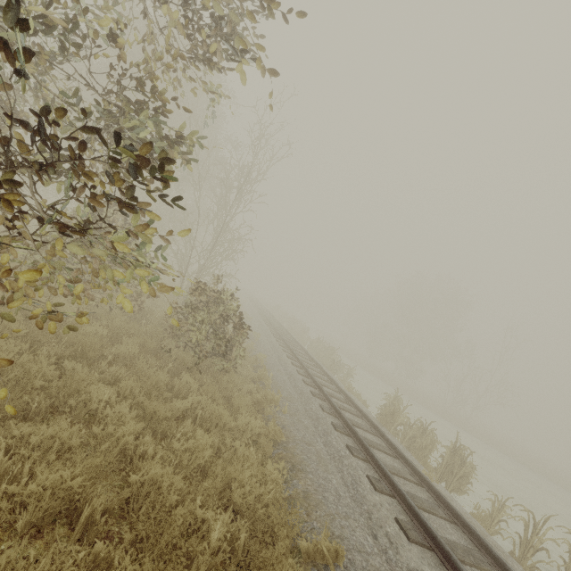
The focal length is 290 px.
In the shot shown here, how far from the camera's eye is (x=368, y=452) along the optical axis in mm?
6543

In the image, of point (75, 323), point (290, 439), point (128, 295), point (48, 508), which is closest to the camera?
point (48, 508)

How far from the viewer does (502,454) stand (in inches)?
1094

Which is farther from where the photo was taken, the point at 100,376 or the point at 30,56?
the point at 100,376

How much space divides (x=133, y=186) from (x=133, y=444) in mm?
3480

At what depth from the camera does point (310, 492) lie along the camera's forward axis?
4.59m

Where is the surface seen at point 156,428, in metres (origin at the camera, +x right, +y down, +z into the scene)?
(-2.11, 2.34, 4.66)

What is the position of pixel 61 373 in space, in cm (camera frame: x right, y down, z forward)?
(-390, 153, 496)

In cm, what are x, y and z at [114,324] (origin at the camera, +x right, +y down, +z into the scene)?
(-396, 90, 661)

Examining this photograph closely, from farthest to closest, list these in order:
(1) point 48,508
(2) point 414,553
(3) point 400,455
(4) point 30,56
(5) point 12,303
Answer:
(3) point 400,455 → (2) point 414,553 → (1) point 48,508 → (5) point 12,303 → (4) point 30,56

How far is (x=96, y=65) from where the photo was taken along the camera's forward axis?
1686cm

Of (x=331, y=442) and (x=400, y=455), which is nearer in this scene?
(x=331, y=442)

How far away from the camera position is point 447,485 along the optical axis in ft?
31.2

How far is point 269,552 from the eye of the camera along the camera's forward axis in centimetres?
305

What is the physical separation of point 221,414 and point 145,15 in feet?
20.0

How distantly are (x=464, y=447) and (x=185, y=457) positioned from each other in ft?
32.7

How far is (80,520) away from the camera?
2.71 metres

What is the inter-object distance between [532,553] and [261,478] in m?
7.23

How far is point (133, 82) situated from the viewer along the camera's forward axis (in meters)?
15.8

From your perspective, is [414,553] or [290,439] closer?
[414,553]

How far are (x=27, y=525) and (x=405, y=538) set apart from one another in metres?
4.81

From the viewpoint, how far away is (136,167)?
85.7 inches
